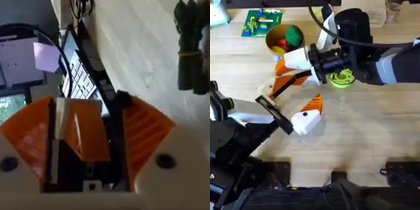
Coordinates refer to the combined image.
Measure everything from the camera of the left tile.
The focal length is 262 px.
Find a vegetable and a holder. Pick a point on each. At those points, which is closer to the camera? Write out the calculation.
Vegetable: at (191, 42), depth ≈ 28.2 cm
Holder: at (78, 123), depth ≈ 19.4 cm
Comparison: 19.4 < 28.2
Closer: holder
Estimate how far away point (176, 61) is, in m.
0.348
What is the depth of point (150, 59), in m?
0.421
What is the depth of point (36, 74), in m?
3.280
